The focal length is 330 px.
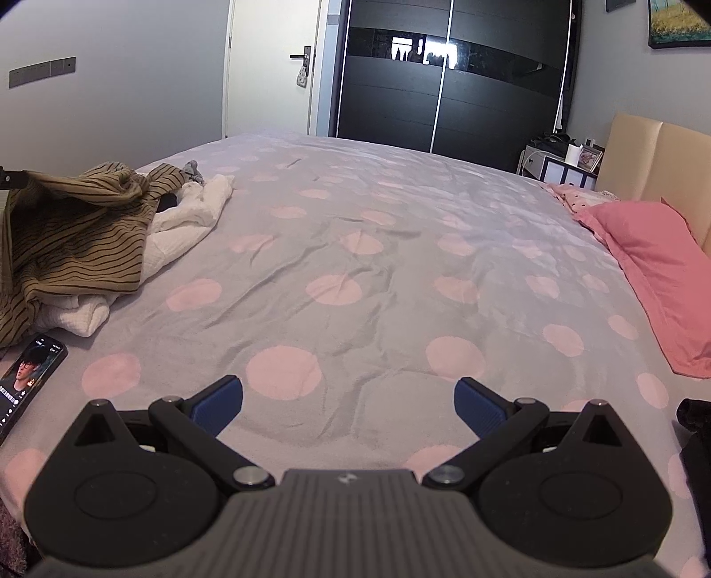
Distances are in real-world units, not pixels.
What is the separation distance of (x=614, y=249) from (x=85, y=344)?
113.7 cm

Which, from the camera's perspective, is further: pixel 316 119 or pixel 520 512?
pixel 316 119

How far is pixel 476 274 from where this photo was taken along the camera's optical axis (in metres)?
0.51

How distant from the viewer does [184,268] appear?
0.42 meters

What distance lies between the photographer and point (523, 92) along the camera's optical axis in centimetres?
180.8

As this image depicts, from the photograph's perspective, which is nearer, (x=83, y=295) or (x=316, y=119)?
(x=83, y=295)

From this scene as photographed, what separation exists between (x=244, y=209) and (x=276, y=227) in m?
0.12

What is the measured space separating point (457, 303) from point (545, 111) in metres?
2.32

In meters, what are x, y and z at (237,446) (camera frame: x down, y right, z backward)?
(0.116, -0.089, -0.236)

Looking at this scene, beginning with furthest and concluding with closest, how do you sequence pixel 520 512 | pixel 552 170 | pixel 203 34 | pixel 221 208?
1. pixel 203 34
2. pixel 552 170
3. pixel 221 208
4. pixel 520 512

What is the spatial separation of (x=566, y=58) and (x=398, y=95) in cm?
135.5

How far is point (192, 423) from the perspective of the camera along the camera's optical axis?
7.4cm

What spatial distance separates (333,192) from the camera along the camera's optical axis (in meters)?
0.76

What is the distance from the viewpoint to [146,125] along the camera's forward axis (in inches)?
64.20

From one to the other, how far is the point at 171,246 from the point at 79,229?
0.15 metres

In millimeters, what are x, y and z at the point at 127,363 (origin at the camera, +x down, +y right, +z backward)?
(65, -227, -283)

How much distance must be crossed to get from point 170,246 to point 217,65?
250.9 centimetres

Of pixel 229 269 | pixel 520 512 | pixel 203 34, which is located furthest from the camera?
pixel 203 34

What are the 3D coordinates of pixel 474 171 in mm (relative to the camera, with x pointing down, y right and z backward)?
(-526, 507, -1235)

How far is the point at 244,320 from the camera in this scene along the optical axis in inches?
13.99

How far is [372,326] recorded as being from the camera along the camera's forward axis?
0.38m

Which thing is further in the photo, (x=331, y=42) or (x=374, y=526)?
(x=331, y=42)

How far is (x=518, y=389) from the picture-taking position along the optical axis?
315 millimetres
